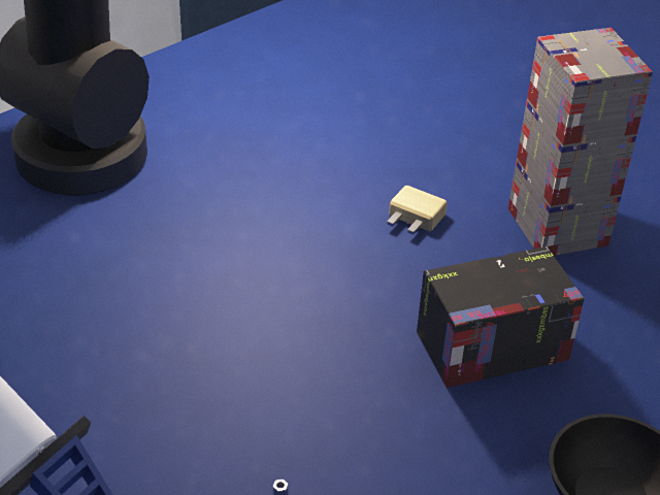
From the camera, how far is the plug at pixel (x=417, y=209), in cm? 106.4
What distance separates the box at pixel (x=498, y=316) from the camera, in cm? 88.2
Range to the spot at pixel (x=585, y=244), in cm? 105.1
